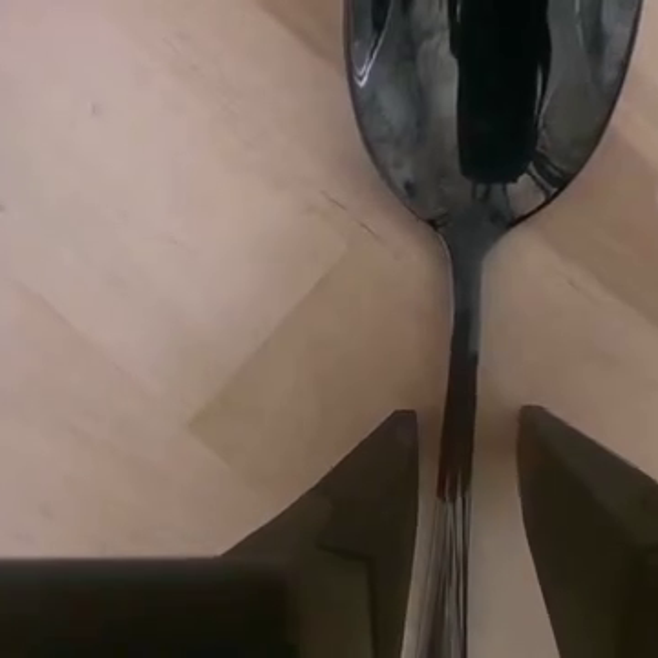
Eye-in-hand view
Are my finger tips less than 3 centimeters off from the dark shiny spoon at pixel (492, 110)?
No.
